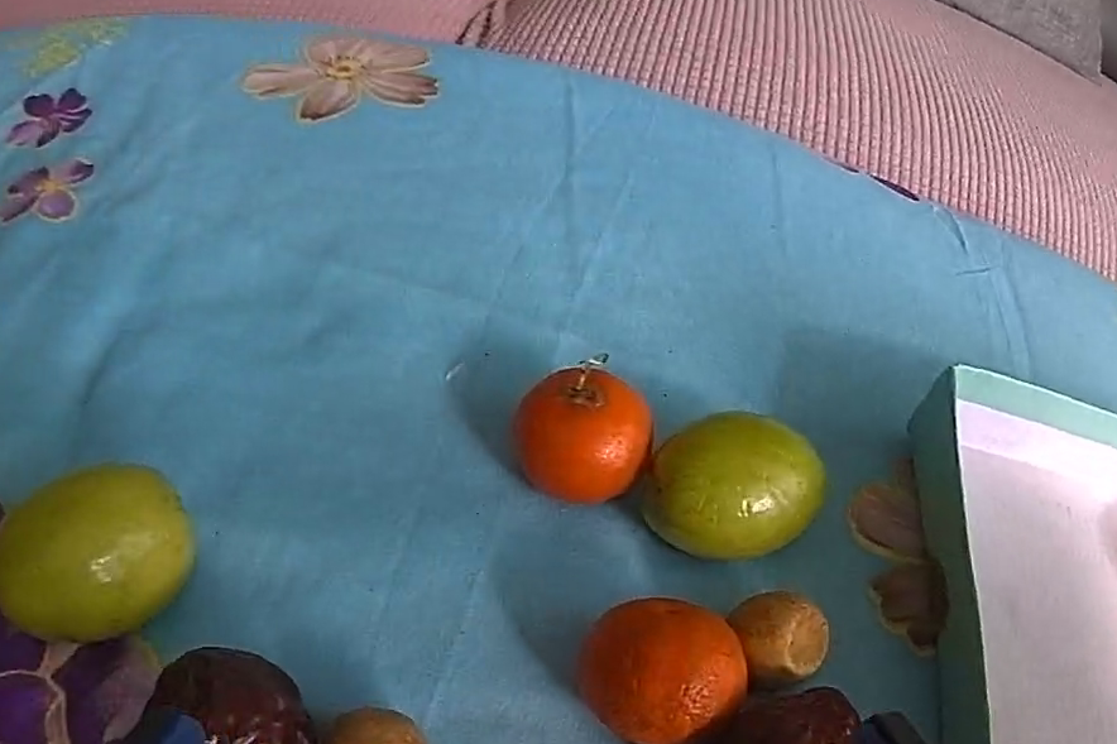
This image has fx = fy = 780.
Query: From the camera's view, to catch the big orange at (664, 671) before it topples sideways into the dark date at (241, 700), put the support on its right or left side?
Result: left
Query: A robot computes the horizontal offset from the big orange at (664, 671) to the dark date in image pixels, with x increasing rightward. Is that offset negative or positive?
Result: negative
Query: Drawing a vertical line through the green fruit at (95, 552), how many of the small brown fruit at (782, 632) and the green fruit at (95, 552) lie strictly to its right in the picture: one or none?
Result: one
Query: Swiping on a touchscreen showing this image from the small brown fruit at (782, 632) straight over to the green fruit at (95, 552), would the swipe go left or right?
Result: left
